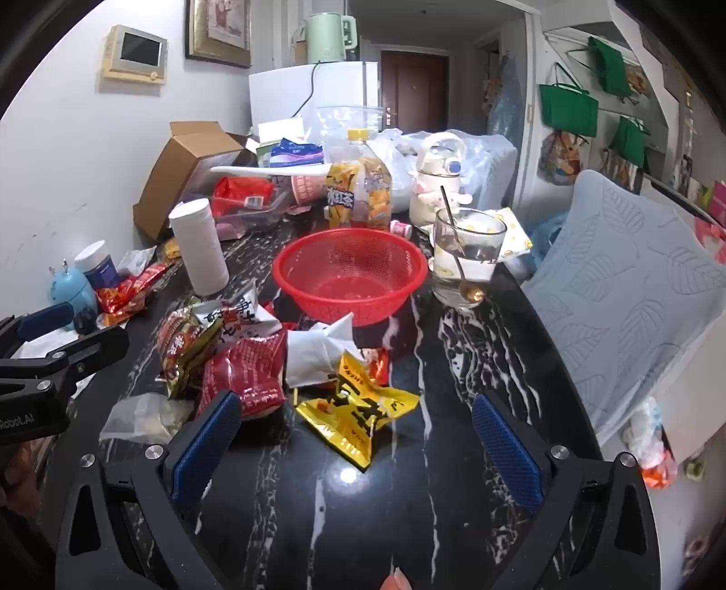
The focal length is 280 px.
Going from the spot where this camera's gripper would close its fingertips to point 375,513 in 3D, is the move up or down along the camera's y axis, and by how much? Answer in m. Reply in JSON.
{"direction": "down", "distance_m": 0.111}

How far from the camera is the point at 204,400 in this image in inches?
7.90

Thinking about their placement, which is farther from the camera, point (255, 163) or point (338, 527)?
point (255, 163)

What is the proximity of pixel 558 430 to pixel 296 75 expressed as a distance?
1.212 metres

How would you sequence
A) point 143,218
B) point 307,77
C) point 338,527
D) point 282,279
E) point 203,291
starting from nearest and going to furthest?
1. point 338,527
2. point 282,279
3. point 203,291
4. point 143,218
5. point 307,77

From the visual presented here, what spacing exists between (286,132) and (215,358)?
691 millimetres

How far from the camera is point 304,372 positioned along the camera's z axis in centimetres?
24.1

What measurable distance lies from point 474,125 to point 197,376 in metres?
3.415

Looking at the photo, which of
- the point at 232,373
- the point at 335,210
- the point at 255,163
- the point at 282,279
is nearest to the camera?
the point at 232,373

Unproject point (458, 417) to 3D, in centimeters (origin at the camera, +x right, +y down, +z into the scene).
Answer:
(9.0, 9.6, 22.4)

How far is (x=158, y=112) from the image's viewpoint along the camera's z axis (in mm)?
454

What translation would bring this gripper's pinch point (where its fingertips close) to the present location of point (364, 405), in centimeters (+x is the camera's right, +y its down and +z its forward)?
(0.4, 3.3, 6.5)

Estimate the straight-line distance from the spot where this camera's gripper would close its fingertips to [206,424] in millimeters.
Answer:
72

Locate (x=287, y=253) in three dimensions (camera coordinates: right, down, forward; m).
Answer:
(-0.088, -0.071, 0.342)

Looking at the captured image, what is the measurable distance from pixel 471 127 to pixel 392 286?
10.607ft

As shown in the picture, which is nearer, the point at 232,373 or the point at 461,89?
the point at 232,373

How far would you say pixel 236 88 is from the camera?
0.810 m

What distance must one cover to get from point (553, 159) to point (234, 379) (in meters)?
2.092

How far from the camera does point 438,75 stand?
8.544 feet

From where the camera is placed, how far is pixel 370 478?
186mm

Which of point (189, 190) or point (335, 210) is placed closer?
point (335, 210)

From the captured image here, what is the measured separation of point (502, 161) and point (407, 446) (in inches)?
22.70

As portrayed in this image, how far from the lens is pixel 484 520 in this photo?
0.490 feet

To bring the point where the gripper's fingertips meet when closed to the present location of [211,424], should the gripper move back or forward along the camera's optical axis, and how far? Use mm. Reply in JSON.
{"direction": "back", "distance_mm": 48}

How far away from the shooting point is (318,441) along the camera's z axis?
212 millimetres

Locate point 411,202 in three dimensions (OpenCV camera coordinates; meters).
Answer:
(0.102, -0.201, 0.491)

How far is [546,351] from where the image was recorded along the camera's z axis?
0.906 ft
